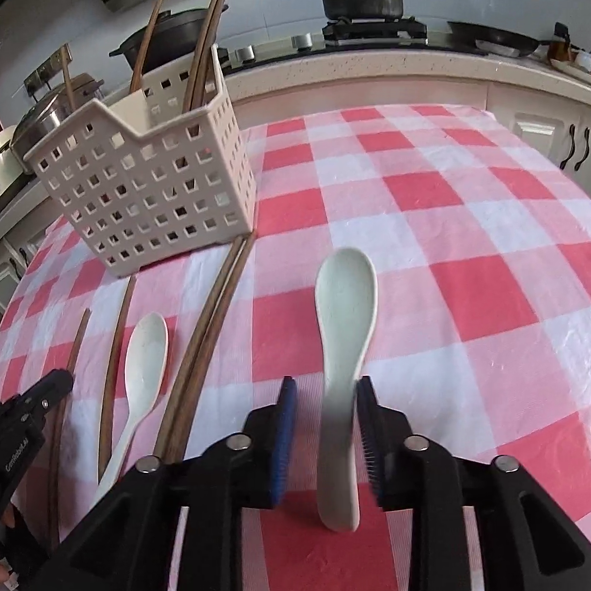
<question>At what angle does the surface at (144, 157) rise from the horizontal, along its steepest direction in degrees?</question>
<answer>~89 degrees</answer>
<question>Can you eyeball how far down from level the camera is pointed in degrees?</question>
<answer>~49 degrees</answer>
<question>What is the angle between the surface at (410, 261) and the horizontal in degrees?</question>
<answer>~0 degrees</answer>
